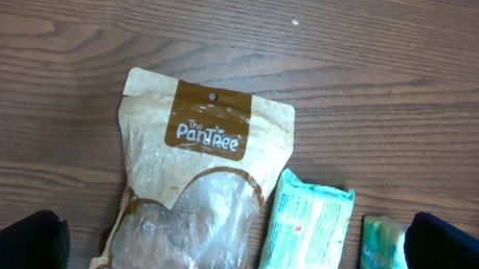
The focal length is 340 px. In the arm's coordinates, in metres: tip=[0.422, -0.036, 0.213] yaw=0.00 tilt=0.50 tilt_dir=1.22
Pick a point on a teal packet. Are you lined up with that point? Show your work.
Teal packet: pixel (312, 211)
Where the gripper would land: (182, 155)
Gap right in the picture ≈ 0.116 m
Gap up in the picture ≈ -0.053 m
Picture right, in the arm's axes = (cos(yaw), sin(yaw)) = (cos(0.00), sin(0.00)) = (1.000, 0.000)
Picture up, in the arm's axes = (-sin(yaw), cos(yaw)) = (0.000, 1.000)
Move = gap right × picture right + gap up × picture up = 0.116 × (1.000, 0.000) + (-0.053) × (0.000, 1.000) = (0.116, -0.053) m
New position = tip + move = (0.422, -0.036) + (0.116, -0.053) = (0.538, -0.089) m
Distance to move = √(0.116² + (-0.053)²) = 0.128 m
Lined up (within 0.02 m)? 0.128 ≥ 0.02, so no
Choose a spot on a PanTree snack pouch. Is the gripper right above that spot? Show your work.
PanTree snack pouch: pixel (209, 136)
Where the gripper would land: (182, 155)
Gap right in the picture ≈ 0.023 m
Gap up in the picture ≈ 0.015 m
Picture right, in the arm's axes = (cos(yaw), sin(yaw)) = (cos(0.00), sin(0.00)) = (1.000, 0.000)
Picture up, in the arm's axes = (-sin(yaw), cos(yaw)) = (0.000, 1.000)
Move = gap right × picture right + gap up × picture up = 0.023 × (1.000, 0.000) + 0.015 × (0.000, 1.000) = (0.023, 0.015) m
New position = tip + move = (0.422, -0.036) + (0.023, 0.015) = (0.445, -0.021) m
Distance to move = √(0.023² + 0.015²) = 0.027 m
Lined up (within 0.02 m)? 0.027 ≥ 0.02, so no
